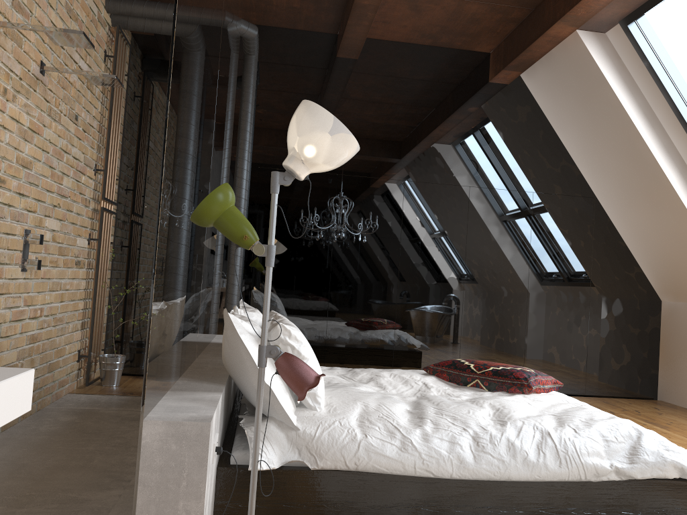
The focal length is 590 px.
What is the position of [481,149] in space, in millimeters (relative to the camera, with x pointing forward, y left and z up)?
(5910, -1369, 1070)

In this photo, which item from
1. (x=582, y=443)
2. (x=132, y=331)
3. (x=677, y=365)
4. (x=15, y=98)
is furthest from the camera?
(x=677, y=365)

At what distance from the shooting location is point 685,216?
505cm

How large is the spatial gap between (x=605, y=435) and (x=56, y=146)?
3.59 metres

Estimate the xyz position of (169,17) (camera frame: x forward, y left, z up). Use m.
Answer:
(4.73, 1.38, 1.91)

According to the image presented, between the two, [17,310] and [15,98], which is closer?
[15,98]

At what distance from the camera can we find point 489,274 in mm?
5875

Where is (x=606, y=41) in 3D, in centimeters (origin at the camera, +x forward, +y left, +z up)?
(494, -219, 180)

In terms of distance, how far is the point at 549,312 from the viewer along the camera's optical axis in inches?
234

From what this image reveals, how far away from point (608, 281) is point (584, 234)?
544mm

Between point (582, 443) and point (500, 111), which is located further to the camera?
point (500, 111)

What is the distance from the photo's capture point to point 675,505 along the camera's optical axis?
103 inches

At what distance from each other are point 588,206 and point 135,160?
14.6 ft

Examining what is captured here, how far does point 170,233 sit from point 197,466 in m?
0.79

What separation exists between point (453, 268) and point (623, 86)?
7.12ft

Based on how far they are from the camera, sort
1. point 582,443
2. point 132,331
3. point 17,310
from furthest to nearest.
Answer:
point 132,331 → point 17,310 → point 582,443

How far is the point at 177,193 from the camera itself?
2.19m

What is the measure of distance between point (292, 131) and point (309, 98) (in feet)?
12.7

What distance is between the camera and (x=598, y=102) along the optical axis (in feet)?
17.0

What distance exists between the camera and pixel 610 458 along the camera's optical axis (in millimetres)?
2586

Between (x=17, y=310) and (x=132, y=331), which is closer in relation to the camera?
(x=17, y=310)

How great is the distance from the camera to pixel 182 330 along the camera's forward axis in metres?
2.61

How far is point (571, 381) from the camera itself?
5.95m
